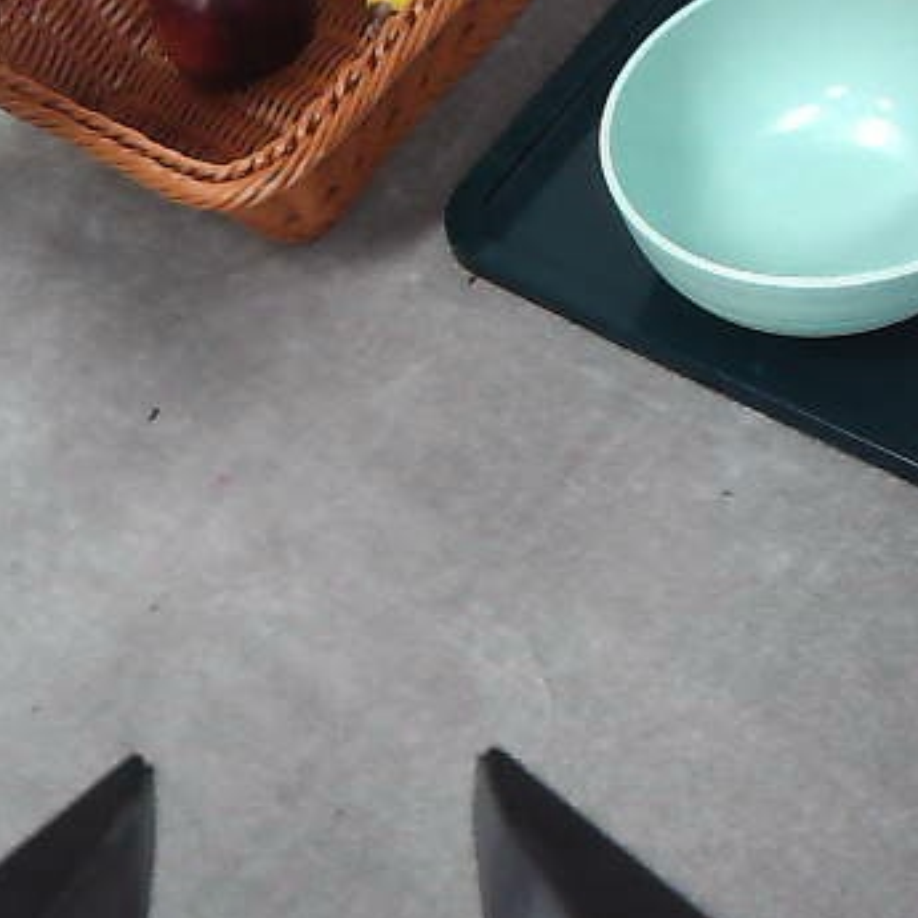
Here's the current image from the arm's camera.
From the fingertips, the distance to the teal bowl at pixel <839, 134> comes to 33.8 cm.
To be aimed dead at the basket at pixel <54, 41>, I should move in my camera view up.
For the fingertips to be even with the basket at pixel <54, 41>, the arm must advance 42.5 cm.
